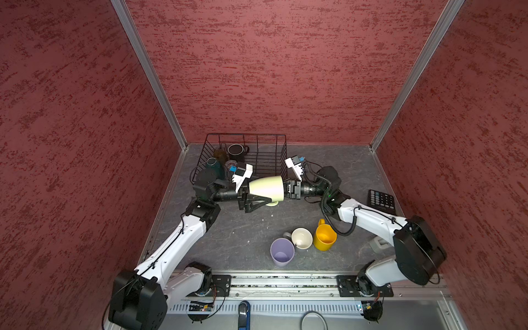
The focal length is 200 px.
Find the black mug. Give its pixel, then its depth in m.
(237, 151), 1.043 m
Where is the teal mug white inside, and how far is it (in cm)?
(212, 164), 95.7 cm
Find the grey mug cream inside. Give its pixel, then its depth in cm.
(302, 237), 85.9 cm
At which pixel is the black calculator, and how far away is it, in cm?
(385, 201), 97.3 cm
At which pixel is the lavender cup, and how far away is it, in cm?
(282, 251), 83.1 cm
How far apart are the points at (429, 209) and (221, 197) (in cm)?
86.9
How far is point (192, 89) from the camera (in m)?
0.99
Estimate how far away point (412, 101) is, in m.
0.96
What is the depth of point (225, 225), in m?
0.91
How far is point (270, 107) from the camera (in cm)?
105.8
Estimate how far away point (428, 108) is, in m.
0.87
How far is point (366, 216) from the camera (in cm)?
54.3
